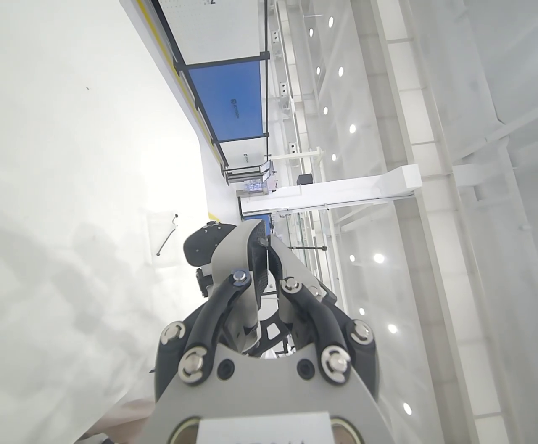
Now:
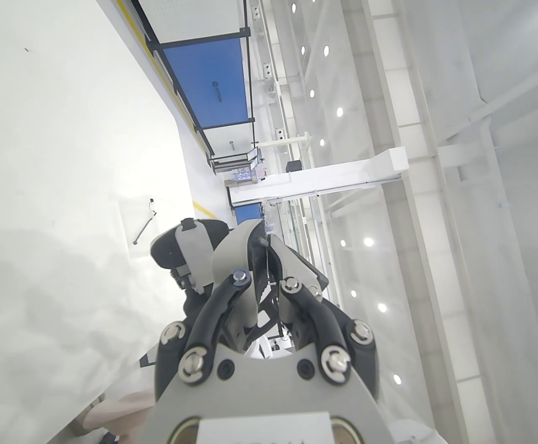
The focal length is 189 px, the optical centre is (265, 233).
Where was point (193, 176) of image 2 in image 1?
[207, 186]
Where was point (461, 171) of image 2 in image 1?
[478, 191]
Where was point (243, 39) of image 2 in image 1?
[262, 62]
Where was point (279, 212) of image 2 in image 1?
[288, 224]
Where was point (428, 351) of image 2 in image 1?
[440, 377]
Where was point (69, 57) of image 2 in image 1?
[115, 87]
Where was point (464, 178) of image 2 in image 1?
[481, 198]
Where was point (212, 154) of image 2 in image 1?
[227, 166]
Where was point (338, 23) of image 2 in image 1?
[353, 45]
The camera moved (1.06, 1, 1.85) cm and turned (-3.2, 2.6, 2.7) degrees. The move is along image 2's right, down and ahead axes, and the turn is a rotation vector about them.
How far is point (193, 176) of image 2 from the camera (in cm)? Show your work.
Same point in image 1: (207, 186)
Lens distortion: small
Corrected for the turn = (207, 186) rotated by (3.2, -2.6, -2.7) degrees = (194, 177)
Shift in x = 194 - 193 = 1 px, too small to triangulate
Depth ~ 246.3 cm
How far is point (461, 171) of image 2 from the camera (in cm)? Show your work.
Same point in image 1: (478, 191)
Lens distortion: small
Corrected for the turn = (478, 191) rotated by (3.2, -2.6, -2.7) degrees = (460, 173)
Shift in y = 173 - 171 = 2 px, too small to triangulate
Depth ~ 243.6 cm
